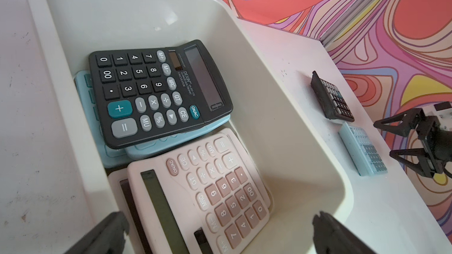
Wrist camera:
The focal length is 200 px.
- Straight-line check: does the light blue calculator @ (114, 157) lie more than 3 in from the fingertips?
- yes
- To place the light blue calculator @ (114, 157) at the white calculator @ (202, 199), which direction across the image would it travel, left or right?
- right
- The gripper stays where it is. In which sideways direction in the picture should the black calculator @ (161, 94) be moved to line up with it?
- right
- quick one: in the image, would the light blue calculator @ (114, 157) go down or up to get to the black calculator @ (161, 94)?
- up
